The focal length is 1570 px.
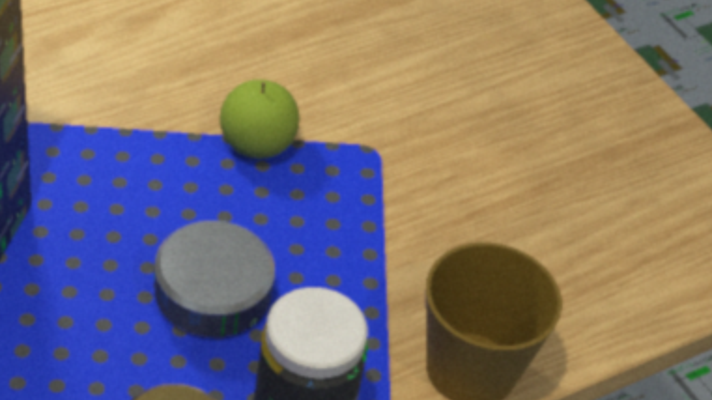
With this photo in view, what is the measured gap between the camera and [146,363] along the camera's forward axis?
1.076 metres

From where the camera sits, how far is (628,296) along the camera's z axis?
117.2cm

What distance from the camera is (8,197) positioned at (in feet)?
3.593

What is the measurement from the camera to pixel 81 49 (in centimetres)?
127.6

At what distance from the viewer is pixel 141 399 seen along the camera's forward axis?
0.911 metres

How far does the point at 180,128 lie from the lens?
1.230 metres
